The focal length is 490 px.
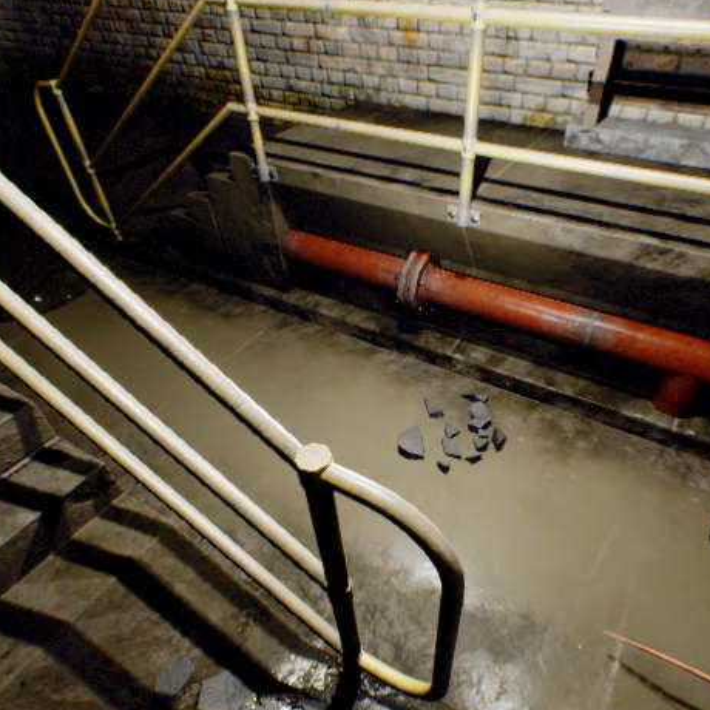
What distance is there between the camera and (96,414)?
2893 millimetres

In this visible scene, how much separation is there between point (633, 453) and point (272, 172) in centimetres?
250

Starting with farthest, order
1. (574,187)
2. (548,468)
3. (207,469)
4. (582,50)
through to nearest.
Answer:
(582,50), (574,187), (548,468), (207,469)

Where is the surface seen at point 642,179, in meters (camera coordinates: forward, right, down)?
(1.89, 1.12, -0.68)

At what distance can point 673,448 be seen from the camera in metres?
2.36

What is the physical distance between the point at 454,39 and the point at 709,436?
2896mm

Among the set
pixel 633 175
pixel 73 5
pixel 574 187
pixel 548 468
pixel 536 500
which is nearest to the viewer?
pixel 633 175

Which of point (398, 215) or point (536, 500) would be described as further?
point (398, 215)

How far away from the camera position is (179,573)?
1638mm

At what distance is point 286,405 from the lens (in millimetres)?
2836

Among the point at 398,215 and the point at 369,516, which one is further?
the point at 398,215

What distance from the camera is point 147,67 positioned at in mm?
5110

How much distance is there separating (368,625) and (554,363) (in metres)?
1.73

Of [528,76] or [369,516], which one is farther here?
[528,76]

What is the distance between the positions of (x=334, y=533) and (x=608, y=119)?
310 centimetres

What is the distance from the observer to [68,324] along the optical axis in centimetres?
363

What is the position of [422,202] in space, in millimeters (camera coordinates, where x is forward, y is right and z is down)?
(2552, 350, -755)

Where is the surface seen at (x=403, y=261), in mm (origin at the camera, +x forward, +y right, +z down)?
(2939, 296, -534)

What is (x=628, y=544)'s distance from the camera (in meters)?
1.97

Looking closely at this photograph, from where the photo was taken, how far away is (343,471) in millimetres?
910

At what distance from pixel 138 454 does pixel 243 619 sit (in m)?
1.29

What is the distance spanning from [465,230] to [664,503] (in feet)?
5.35

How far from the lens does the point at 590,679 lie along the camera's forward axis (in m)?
1.59
